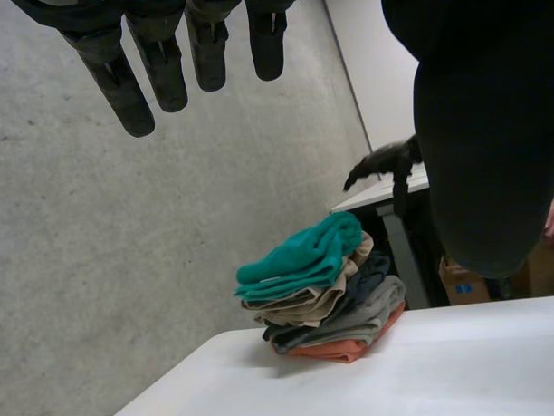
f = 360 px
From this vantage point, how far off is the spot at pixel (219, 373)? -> 70.2 centimeters from the camera.
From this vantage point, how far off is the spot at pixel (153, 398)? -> 69.7 centimeters from the camera.
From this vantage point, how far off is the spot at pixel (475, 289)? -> 165.9 centimeters from the camera.
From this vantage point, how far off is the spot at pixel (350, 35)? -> 251.7 centimeters from the camera.
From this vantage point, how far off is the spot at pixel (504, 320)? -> 54.9 centimeters from the camera.
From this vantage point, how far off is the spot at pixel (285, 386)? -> 57.2 centimeters from the camera.
